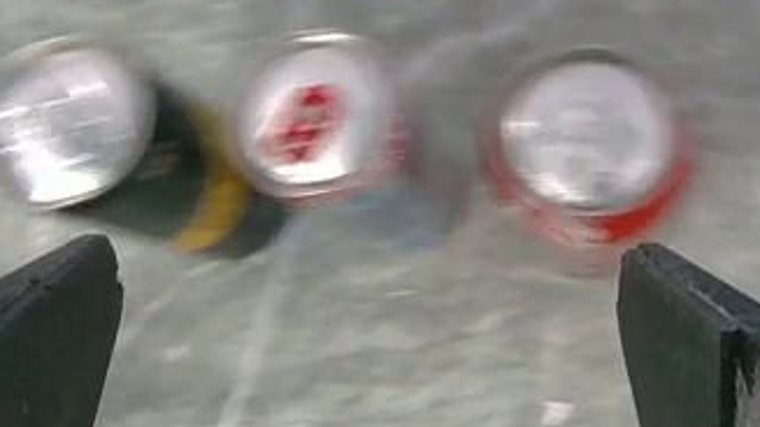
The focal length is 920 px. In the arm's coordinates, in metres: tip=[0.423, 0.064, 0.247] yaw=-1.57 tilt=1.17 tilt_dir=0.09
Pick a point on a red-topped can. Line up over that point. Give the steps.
Red-topped can: pixel (584, 140)
Spot straight below the gripper: (518, 342)
Error right in the image ≈ 0.032 m
Error up in the image ≈ 0.052 m
Image right, in the arm's axes = (cos(yaw), sin(yaw)) = (cos(-1.57), sin(-1.57)) = (0.001, -1.000)
Image up, in the arm's axes = (-sin(yaw), cos(yaw)) = (1.000, 0.001)
Move = error right × image right + error up × image up = 0.032 × (0.001, -1.000) + 0.052 × (1.000, 0.001) = (0.052, -0.032) m
Target = tip + move = (0.423, 0.064) + (0.052, -0.032) = (0.475, 0.032) m
Length of the move = √(0.052² + (-0.032)²) = 0.061 m
Lined up to begin with (within 0.02 m)? 0.061 ≥ 0.02, so no
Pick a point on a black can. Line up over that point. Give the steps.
Black can: pixel (94, 135)
Spot straight below the gripper: (518, 342)
Error right in the image ≈ -0.111 m
Error up in the image ≈ 0.052 m
Image right, in the arm's axes = (cos(yaw), sin(yaw)) = (cos(-1.57), sin(-1.57)) = (0.001, -1.000)
Image up, in the arm's axes = (-sin(yaw), cos(yaw)) = (1.000, 0.001)
Move = error right × image right + error up × image up = -0.111 × (0.001, -1.000) + 0.052 × (1.000, 0.001) = (0.052, 0.111) m
Target = tip + move = (0.423, 0.064) + (0.052, 0.111) = (0.475, 0.175) m
Length of the move = √(0.052² + 0.111²) = 0.123 m
Lined up to begin with (within 0.02 m)? 0.123 ≥ 0.02, so no
